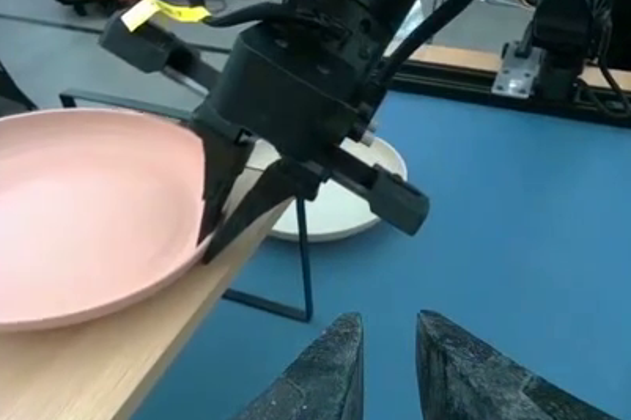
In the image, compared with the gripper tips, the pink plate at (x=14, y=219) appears higher.
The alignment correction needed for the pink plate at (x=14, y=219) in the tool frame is 21.2 cm to the left and 3.2 cm down.
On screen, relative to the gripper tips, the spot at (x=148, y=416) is lower.
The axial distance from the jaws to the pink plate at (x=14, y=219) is 19.5 cm.
